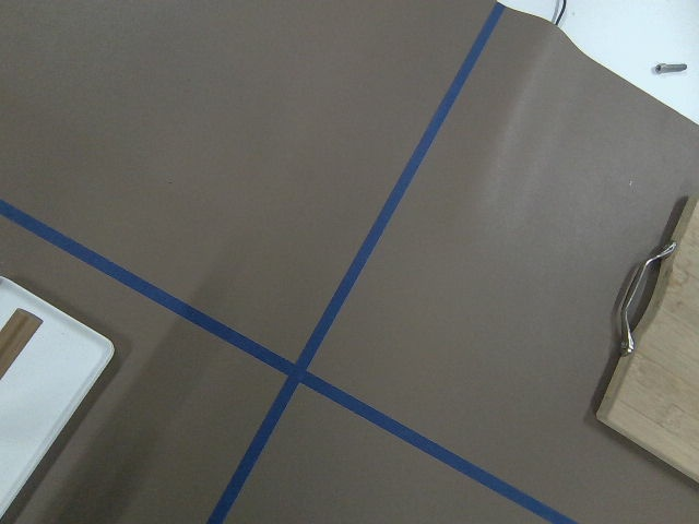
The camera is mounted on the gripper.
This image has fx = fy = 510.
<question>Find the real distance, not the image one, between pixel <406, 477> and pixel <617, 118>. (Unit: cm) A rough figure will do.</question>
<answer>38 cm</answer>
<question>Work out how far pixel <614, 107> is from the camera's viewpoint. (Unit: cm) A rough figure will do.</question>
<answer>49 cm</answer>
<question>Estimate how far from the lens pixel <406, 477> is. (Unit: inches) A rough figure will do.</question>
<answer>16 in</answer>
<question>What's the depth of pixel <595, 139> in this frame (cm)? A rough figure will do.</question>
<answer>48 cm</answer>
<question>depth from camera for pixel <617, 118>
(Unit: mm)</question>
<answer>486 mm</answer>
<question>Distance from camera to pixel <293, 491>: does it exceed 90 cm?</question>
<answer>no</answer>
